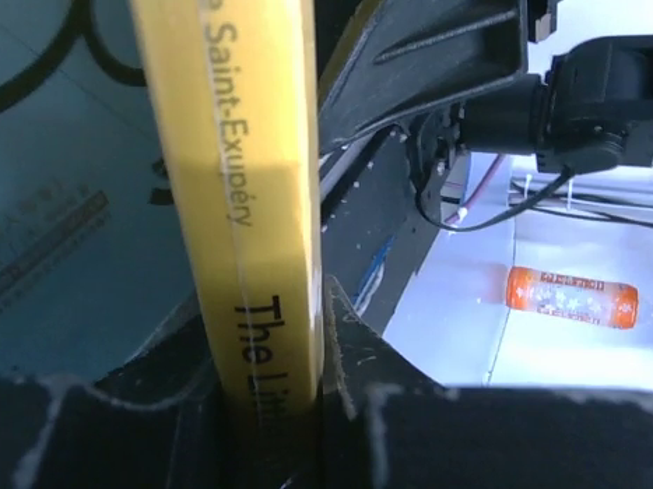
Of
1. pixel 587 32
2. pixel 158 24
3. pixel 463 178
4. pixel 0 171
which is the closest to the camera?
pixel 158 24

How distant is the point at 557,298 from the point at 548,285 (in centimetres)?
2.2

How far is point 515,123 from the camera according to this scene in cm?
39.6

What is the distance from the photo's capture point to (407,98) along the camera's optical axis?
0.19 meters

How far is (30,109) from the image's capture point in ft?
0.38

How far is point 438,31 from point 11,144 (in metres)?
0.13

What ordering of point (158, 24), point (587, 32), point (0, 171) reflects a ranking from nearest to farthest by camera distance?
1. point (158, 24)
2. point (0, 171)
3. point (587, 32)

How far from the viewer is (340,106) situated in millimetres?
178

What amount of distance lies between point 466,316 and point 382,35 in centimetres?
50.5

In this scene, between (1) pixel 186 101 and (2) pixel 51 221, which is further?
(2) pixel 51 221

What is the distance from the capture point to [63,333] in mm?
134

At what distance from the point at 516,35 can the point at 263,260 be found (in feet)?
0.49

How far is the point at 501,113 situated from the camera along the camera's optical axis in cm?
40.0

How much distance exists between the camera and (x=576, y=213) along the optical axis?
777mm

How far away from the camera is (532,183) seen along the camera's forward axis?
72.4 centimetres

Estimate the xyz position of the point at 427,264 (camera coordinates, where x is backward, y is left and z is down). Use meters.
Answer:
(-0.455, -0.083, 0.016)

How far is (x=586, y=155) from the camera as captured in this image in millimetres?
367

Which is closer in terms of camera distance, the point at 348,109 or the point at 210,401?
the point at 210,401

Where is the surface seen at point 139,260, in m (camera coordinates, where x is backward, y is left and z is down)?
(-0.152, 0.052, 0.004)

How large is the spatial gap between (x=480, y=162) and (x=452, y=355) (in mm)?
218

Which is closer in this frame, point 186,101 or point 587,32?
point 186,101

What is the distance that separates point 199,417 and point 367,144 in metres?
0.28

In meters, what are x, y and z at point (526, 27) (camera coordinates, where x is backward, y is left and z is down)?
(-0.177, -0.066, -0.072)
